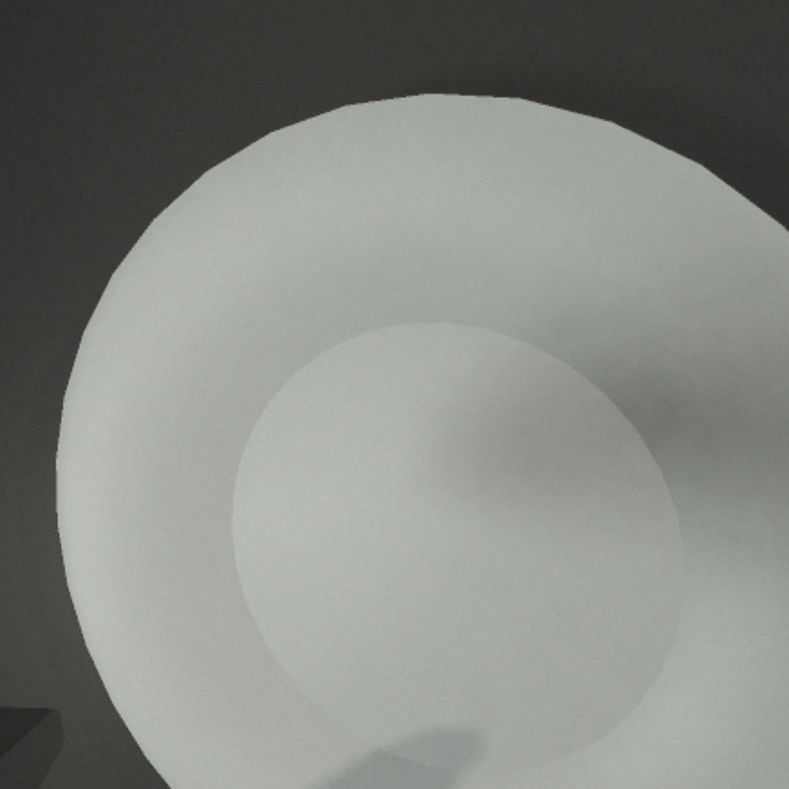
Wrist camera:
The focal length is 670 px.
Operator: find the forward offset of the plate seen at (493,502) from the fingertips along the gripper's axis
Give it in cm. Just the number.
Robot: 5.0
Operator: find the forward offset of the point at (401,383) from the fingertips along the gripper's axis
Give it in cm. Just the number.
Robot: 5.9
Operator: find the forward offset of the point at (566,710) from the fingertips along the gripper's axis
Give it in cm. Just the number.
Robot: 4.1
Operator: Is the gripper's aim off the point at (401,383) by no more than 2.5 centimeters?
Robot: No.
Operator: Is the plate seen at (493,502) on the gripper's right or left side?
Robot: right
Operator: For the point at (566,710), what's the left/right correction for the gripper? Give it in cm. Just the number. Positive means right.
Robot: 2.6
